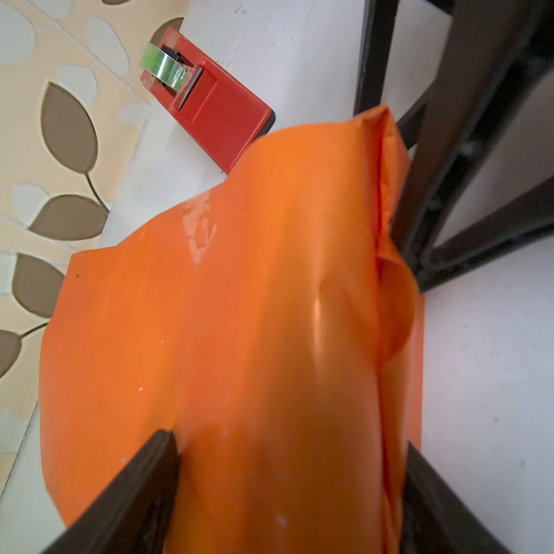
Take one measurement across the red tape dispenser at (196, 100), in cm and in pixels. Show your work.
Real size ≈ 5.0 cm
Edges: (176, 121), (225, 70)
Apparent size = √((225 - 176)² + (121 - 70)²) = 71 px
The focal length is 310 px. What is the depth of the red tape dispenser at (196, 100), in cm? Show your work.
Depth = focal length · real size / apparent size = 310 · 5.0 / 71 = 21.8 cm
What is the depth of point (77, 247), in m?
0.485
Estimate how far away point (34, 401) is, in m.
0.468
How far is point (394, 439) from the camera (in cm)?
7.3
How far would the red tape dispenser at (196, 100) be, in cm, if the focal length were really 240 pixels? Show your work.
Depth = focal length · real size / apparent size = 240 · 5.0 / 71 = 16.9 cm
